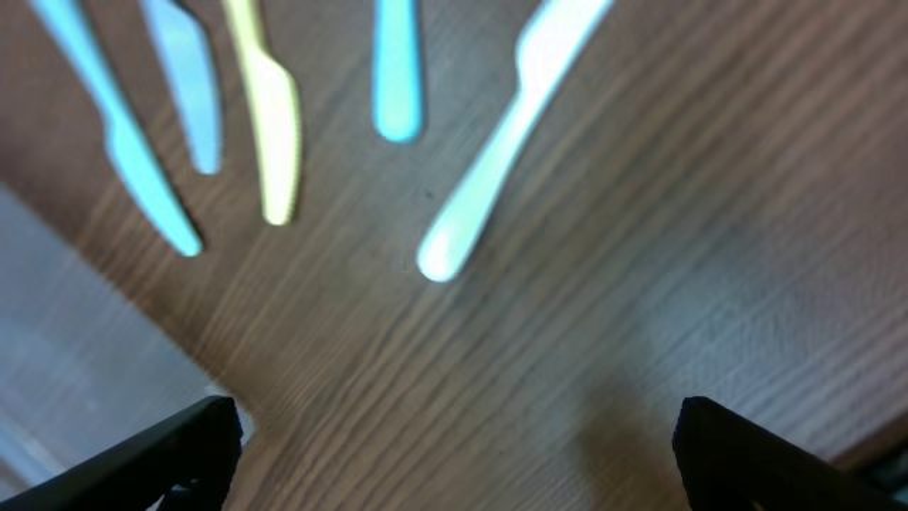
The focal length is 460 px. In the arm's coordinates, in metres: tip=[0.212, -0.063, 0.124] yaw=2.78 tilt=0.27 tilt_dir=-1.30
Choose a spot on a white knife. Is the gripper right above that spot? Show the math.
White knife: at (559, 29)
Spot straight below the gripper: (495, 270)
Error right in the picture ≈ 0.024 m
Error up in the picture ≈ 0.106 m
Picture right, in the arm's axes = (cos(yaw), sin(yaw)) = (cos(2.78), sin(2.78)) = (-0.935, 0.354)
Picture up, in the arm's axes = (-sin(yaw), cos(yaw)) = (-0.354, -0.935)
Move = error right × picture right + error up × picture up = 0.024 × (-0.935, 0.354) + 0.106 × (-0.354, -0.935) = (-0.060, -0.091) m
Goal = tip + move = (0.212, -0.063) + (-0.060, -0.091) = (0.152, -0.154) m
Length of the move = √((-0.060)² + (-0.091)²) = 0.109 m
Lined up (within 0.02 m)? 0.109 ≥ 0.02, so no
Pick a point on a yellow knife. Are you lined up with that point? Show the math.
Yellow knife: at (273, 97)
Spot straight below the gripper: (495, 270)
Error right in the picture ≈ -0.109 m
Error up in the picture ≈ 0.081 m
Picture right, in the arm's axes = (cos(yaw), sin(yaw)) = (cos(2.78), sin(2.78)) = (-0.935, 0.354)
Picture up, in the arm's axes = (-sin(yaw), cos(yaw)) = (-0.354, -0.935)
Move = error right × picture right + error up × picture up = -0.109 × (-0.935, 0.354) + 0.081 × (-0.354, -0.935) = (0.073, -0.114) m
Goal = tip + move = (0.212, -0.063) + (0.073, -0.114) = (0.285, -0.177) m
Length of the move = √(0.073² + (-0.114)²) = 0.135 m
Lined up (within 0.02 m)? 0.135 ≥ 0.02, so no
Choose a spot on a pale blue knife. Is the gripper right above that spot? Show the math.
Pale blue knife: at (178, 34)
Spot straight below the gripper: (495, 270)
Error right in the picture ≈ -0.157 m
Error up in the picture ≈ 0.111 m
Picture right, in the arm's axes = (cos(yaw), sin(yaw)) = (cos(2.78), sin(2.78)) = (-0.935, 0.354)
Picture up, in the arm's axes = (-sin(yaw), cos(yaw)) = (-0.354, -0.935)
Move = error right × picture right + error up × picture up = -0.157 × (-0.935, 0.354) + 0.111 × (-0.354, -0.935) = (0.108, -0.159) m
Goal = tip + move = (0.212, -0.063) + (0.108, -0.159) = (0.320, -0.222) m
Length of the move = √(0.108² + (-0.159)²) = 0.192 m
Lined up (within 0.02 m)? 0.192 ≥ 0.02, so no
